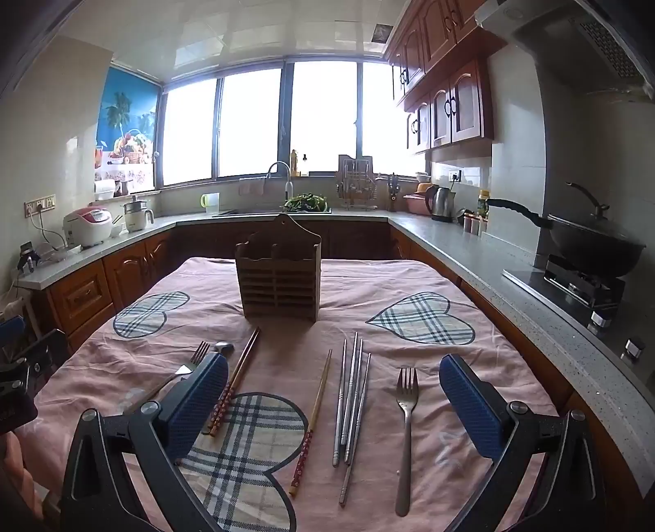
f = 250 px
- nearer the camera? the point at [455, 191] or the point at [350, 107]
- Going with the point at [455, 191].
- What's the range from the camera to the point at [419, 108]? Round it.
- I'd estimate 142 cm.
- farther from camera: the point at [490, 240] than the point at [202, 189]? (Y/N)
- N.
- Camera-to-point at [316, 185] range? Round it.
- About 192 cm.
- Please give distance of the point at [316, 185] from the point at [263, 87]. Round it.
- I get 116 cm.
